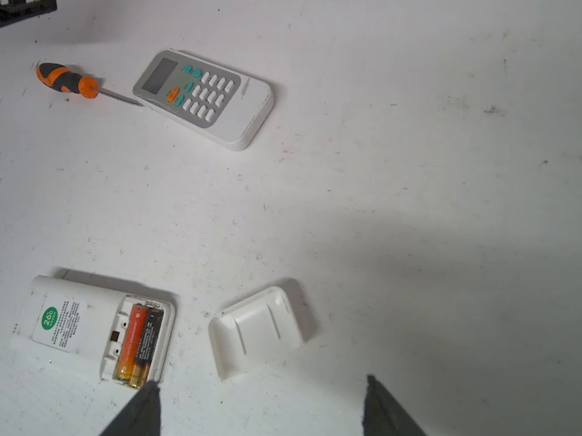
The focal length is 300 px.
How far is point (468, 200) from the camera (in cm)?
17.5
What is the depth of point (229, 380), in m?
0.184
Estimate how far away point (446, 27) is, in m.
0.217
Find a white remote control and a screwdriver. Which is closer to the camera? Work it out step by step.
White remote control: at (220, 102), depth ≈ 23.8 cm
Screwdriver: at (68, 82), depth ≈ 31.3 cm
Depths: 23.8 < 31.3
Closer to the camera: white remote control
